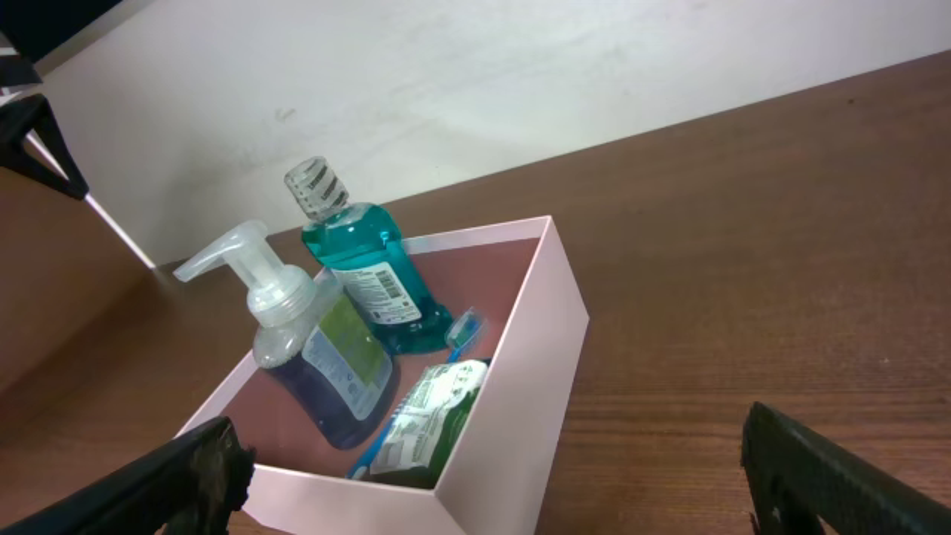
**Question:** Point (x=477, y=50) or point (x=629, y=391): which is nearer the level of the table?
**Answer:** Point (x=629, y=391).

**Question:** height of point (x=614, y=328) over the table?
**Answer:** Approx. 0.0 cm.

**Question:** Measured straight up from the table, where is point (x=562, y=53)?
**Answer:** Approx. 11.9 cm.

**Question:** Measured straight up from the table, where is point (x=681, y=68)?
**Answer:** Approx. 6.1 cm.

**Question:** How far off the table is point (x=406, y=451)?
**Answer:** Approx. 3.6 cm.

